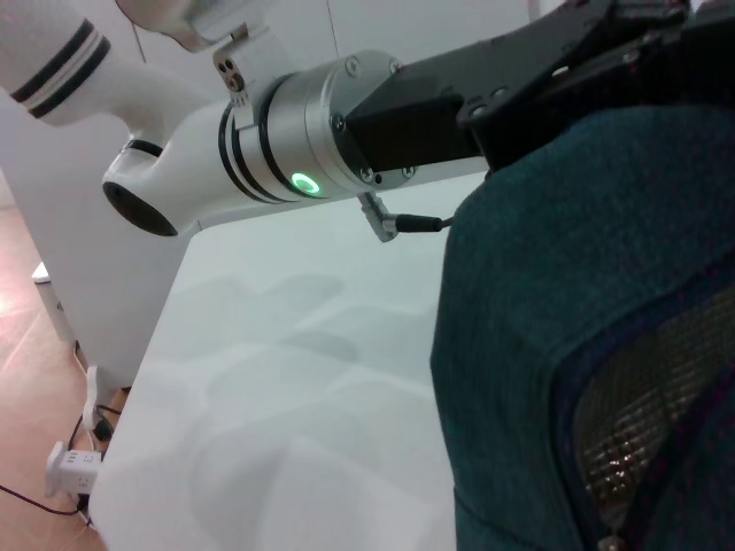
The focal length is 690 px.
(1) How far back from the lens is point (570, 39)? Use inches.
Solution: 8.5in from the camera.
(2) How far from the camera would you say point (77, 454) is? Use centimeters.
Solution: Maybe 152.6cm.
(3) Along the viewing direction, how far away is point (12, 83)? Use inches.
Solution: That's 14.3in.
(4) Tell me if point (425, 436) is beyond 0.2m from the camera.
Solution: Yes.
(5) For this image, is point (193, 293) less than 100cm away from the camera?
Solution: Yes.
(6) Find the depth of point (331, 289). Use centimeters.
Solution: The camera is 52.7cm from point (331, 289).
